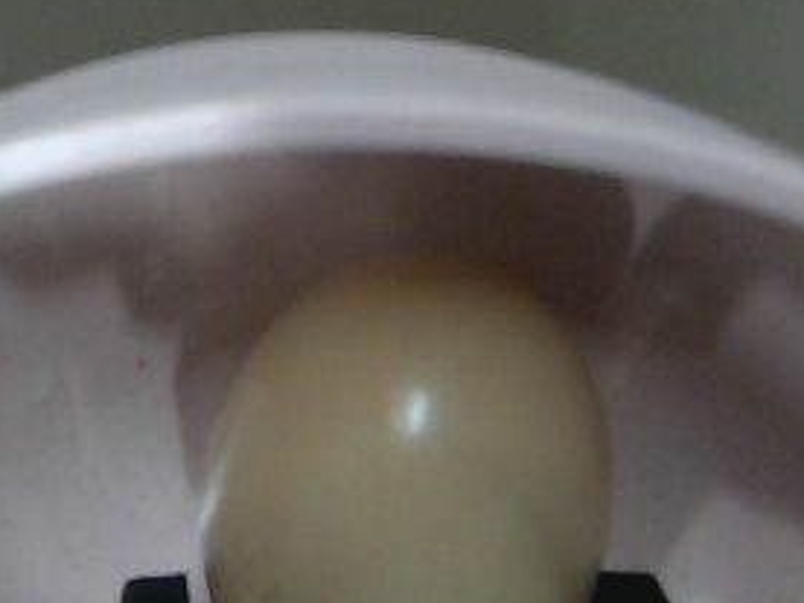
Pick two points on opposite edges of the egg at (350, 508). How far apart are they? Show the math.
Real span ≈ 4.0 cm
Edge pixels: (205, 508), (607, 508)
Apparent span = 607 - 205 = 402 px
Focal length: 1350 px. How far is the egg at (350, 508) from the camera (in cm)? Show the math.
Depth = focal length × real span / apparent span = 1350 × 4.0 / 402 = 13.4 cm
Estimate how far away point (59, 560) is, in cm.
16.8
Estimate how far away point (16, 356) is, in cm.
15.5
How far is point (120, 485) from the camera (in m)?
0.17
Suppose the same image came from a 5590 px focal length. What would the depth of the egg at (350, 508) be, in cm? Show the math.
Depth = focal length × real span / apparent span = 5590 × 4.0 / 402 = 55.6 cm
